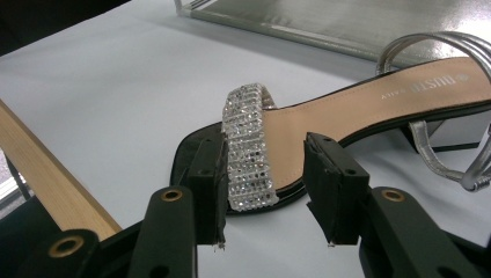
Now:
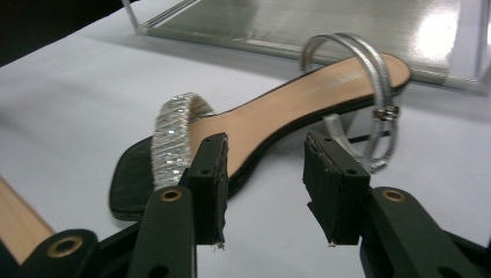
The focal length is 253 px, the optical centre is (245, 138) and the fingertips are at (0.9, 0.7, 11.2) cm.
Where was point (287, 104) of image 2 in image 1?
[365, 105]
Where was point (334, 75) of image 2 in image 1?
[420, 79]
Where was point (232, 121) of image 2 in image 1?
[296, 117]
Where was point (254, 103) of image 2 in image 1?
[323, 100]
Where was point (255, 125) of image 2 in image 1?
[326, 124]
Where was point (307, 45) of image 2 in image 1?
[394, 44]
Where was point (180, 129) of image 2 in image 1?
[255, 122]
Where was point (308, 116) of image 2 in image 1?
[391, 121]
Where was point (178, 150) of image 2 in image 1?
[254, 144]
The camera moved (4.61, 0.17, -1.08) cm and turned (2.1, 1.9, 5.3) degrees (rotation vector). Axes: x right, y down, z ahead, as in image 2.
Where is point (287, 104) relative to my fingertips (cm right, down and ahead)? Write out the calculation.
Same point in image 1: (365, 105)
Lens distortion: small
Without the rotation = (365, 105) rotated by (-2.1, -1.9, -5.3) degrees = (351, 104)
Shift in x = 351 − 287 = 64 px
Pixels from centre = 351 − 245 = 106 px
Depth = (focal length × move right − pixels from centre × move ahead) / shift = (253 × 4.61 − 106 × (-1.08)) / 64 = (1166.33 − (-114.48)) / 64 = 1280.81 / 64 = 20.0 cm
Right of the camera = (x − centre x) × depth / focal length = (287 − 245) × 20.0 / 253 = 3.3 cm
Down from the camera = (y − centre y) × depth / focal length = (104 − 138) × 20.0 / 253 = -2.7 cm
Offset = (right, down, depth) − fingertips = (3.3, -2.7, 20.0) − (0.9, 0.7, 11.2) = (2.4, -3.4, 8.8) cm
Between the fingers? no
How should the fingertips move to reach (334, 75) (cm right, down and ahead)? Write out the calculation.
Same point in image 1: (420, 79)
Lens distortion: small
Without the rotation = (420, 79) rotated by (-2.1, -1.9, -5.3) degrees = (401, 75)
Shift in x = 401 − 334 = 67 px
Pixels from centre = 401 − 245 = 156 px
Depth = (focal length × move right − pixels from centre × move ahead) / shift = (253 × 4.61 − 156 × (-1.08)) / 67 = (1166.33 − (-168.48)) / 67 = 1334.81 / 67 = 19.9 cm
Right of the camera = (x − centre x) × depth / focal length = (334 − 245) × 19.9 / 253 = 7.0 cm
Down from the camera = (y − centre y) × depth / focal length = (75 − 138) × 19.9 / 253 = -5.0 cm
Offset = (right, down, depth) − fingertips = (7.0, -5.0, 19.9) − (0.9, 0.7, 11.2) = (6.1, -5.7, 8.7) cm
Between the fingers? no
